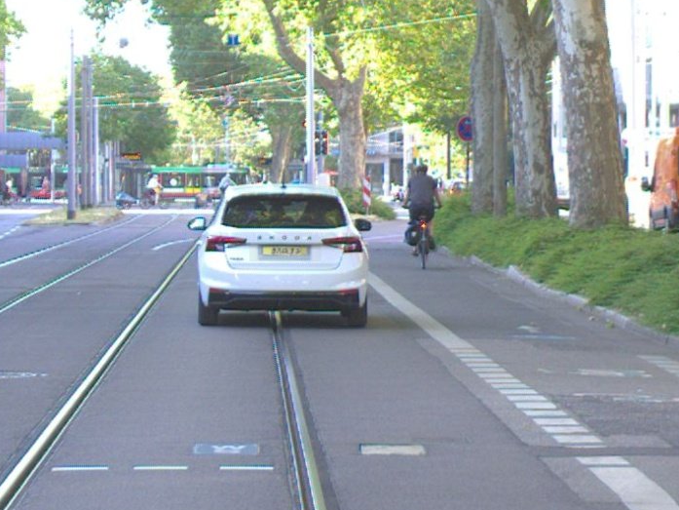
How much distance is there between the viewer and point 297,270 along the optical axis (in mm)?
32488

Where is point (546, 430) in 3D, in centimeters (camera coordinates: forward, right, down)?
(1976, 122, 103)

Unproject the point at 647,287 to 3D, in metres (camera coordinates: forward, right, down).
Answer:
(37.80, 3.48, 0.36)

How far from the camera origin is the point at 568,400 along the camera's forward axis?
72.3 ft

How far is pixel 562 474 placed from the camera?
1679cm

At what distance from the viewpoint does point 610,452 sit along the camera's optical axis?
18228 millimetres

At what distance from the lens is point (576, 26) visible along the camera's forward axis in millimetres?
60634

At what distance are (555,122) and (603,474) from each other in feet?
142

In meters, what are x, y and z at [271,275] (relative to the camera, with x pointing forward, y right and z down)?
(32.51, -0.66, 0.20)

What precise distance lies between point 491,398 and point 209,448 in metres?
4.61

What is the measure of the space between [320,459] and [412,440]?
1.39m

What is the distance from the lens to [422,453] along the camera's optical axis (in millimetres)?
18102

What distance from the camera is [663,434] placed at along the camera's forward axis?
772 inches

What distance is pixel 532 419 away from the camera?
2057cm

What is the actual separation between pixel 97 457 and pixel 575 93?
43196 mm

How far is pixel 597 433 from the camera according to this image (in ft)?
64.0
